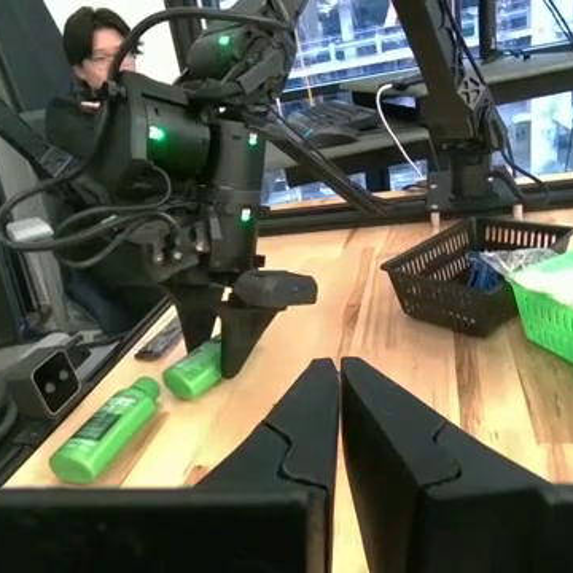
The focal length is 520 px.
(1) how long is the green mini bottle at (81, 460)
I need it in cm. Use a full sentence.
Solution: From one end to the other, the green mini bottle at (81, 460) is roughly 9.7 centimeters.
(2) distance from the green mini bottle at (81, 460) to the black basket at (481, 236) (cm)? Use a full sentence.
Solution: The segment joining the green mini bottle at (81, 460) and the black basket at (481, 236) has a length of 43.8 centimeters.
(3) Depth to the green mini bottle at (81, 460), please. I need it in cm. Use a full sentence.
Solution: The camera is separated from the green mini bottle at (81, 460) by 34.5 centimeters.
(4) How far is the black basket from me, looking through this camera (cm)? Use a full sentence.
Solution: From where the picture was taken, the black basket is about 55.6 centimeters away.
